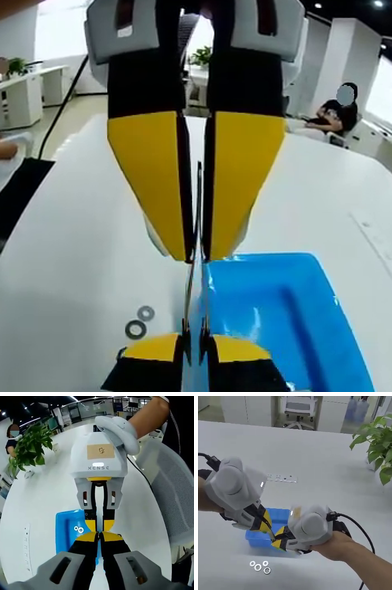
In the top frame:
Question: Point <22, 217>: more than 20 inches from the lens or not? Answer yes or no.
Answer: no

Question: depth from camera for point <310, 130>
Give it in inches. Round it. Number only.
Answer: 77

Question: Of point <255, 152> and point <318, 387>, is the latter farther from the camera? Answer yes or no.
Answer: yes

Question: From the camera, how far is point <223, 361>, in inches? Round it. Number only.
Answer: 3

